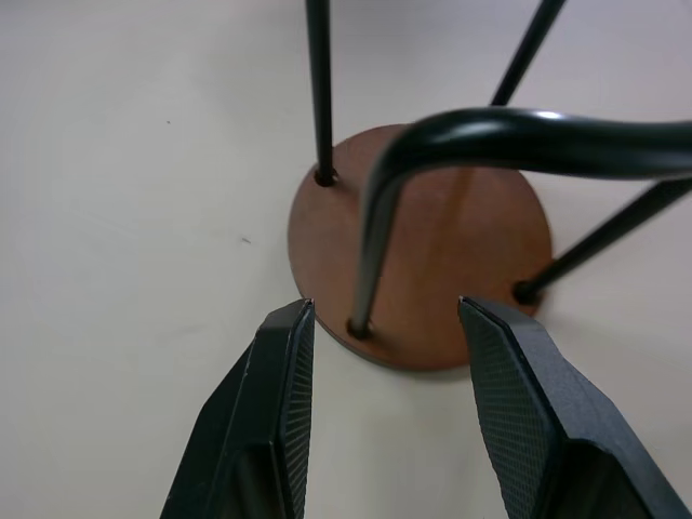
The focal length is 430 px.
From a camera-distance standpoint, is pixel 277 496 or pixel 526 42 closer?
pixel 277 496

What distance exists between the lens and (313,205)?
0.172 metres

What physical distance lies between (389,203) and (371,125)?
0.474 feet

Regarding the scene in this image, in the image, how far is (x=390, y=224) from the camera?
0.228ft

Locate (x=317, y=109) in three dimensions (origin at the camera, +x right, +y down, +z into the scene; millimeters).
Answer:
(-8, -50, 142)

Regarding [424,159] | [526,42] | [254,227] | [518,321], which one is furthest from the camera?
[254,227]

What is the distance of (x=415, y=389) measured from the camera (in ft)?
0.479

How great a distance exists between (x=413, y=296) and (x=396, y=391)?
3.4cm

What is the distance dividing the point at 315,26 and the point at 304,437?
4.05 inches

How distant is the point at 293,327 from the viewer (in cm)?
7.7

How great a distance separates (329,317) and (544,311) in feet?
0.271

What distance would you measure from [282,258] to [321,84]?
68 mm

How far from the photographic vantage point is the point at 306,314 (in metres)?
0.084

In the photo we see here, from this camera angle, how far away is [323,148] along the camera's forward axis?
0.517 ft

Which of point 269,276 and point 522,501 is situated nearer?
point 522,501

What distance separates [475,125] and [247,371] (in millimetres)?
50

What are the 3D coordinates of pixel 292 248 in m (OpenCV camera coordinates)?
(-0.019, -0.004, 0.165)

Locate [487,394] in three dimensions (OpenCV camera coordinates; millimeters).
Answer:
(28, 26, 82)

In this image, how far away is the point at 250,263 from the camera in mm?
169

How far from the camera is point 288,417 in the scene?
0.062m

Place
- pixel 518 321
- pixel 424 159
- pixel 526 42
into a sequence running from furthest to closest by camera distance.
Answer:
pixel 526 42 > pixel 518 321 > pixel 424 159

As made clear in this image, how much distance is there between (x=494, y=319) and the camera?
8.0 centimetres
